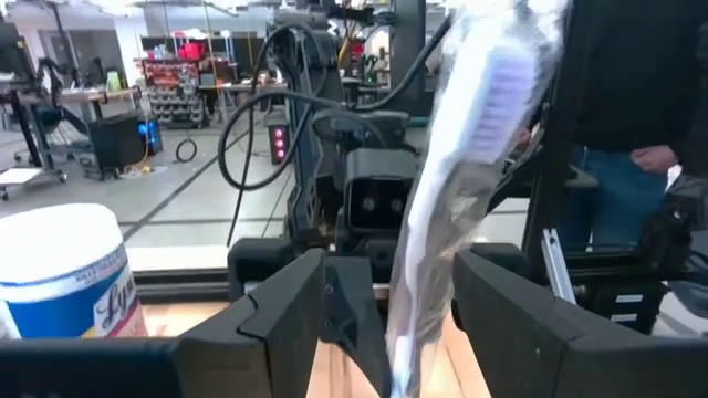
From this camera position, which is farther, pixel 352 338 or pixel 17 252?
pixel 17 252

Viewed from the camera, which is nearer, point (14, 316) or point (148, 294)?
point (14, 316)

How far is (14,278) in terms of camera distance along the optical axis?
13.19 inches

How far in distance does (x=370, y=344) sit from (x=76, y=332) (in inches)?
13.51

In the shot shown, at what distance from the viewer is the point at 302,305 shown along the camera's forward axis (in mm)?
80

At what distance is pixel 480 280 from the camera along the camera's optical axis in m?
0.086

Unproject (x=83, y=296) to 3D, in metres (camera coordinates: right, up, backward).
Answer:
(-0.285, -0.098, -0.368)

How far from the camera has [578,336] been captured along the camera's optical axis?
0.192 feet

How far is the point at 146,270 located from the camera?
691 mm

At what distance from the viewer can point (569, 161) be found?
1.701 ft

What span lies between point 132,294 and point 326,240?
10.85 inches

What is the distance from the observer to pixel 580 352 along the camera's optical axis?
55 mm

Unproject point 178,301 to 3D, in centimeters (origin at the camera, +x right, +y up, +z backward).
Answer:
(-33.1, -18.2, -66.0)

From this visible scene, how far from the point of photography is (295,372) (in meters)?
0.077

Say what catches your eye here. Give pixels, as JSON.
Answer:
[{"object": "clear wrapper", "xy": [476, 122]}]

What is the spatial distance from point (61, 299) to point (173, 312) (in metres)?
0.298

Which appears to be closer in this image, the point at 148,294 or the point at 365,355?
the point at 365,355

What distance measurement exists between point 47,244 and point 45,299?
5.3cm
